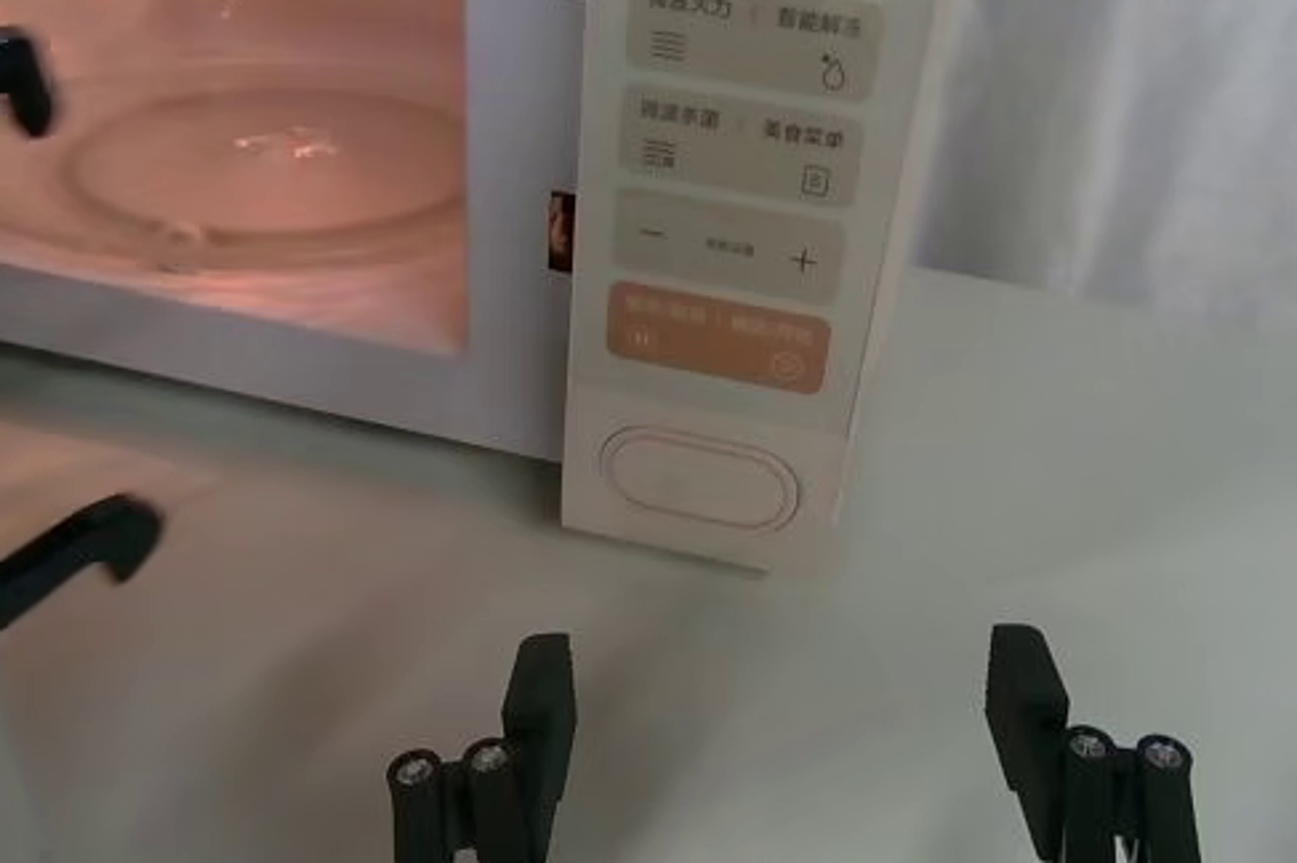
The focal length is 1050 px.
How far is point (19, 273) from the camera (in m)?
0.348
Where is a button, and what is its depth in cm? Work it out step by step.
Pixel: (701, 475)
Opposite edges: (604, 460), (800, 499)
Size in pixels = √((800 - 604)² + (499 - 460)²) = 200 px
Real size ≈ 5.7 cm
Depth = focal length · real size / size in pixels = 1050 · 5.7 / 200 = 29.9 cm
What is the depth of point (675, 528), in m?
0.309
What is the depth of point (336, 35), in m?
0.578
